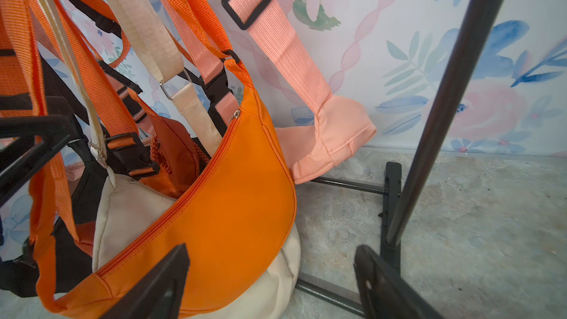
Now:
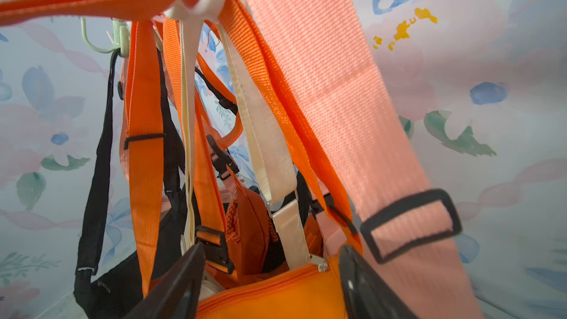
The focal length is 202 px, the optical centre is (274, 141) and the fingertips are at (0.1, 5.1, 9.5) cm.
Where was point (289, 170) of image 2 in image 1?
[170, 41]
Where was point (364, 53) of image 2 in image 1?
out of view
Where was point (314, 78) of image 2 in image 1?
out of view
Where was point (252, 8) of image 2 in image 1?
out of view
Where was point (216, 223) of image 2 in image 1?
[126, 126]
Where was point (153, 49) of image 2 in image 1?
out of view
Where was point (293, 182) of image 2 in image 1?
[178, 57]
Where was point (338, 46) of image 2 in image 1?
out of view
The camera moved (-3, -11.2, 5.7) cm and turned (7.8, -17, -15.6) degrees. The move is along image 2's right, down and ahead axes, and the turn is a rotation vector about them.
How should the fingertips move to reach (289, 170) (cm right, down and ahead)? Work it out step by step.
Match in image 1: (170, 41)
Lens distortion: small, but non-square pixels can throw off triangulation
Depth by eye ≈ 19.2 cm
Right of the camera ≈ 1.4 cm
Down from the camera ≈ 2.5 cm
From the fingertips = (right, down, depth) - fingertips = (1.4, 2.5, 19.2) - (0.1, 5.1, 9.5) = (1.3, -2.6, 9.7) cm
Would closing now pinch that exact spot? no
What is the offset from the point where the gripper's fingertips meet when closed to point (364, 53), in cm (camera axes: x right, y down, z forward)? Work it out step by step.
Match in image 1: out of view, so can't triangulate
Depth by eye ≈ 8.7 cm
Right of the camera ≈ 3.9 cm
Down from the camera ≈ -3.5 cm
From the fingertips = (right, down, depth) - fingertips = (3.9, -3.5, 8.7) - (0.1, 5.1, 9.5) = (3.8, -8.6, -0.8) cm
Would closing now pinch that exact spot? no
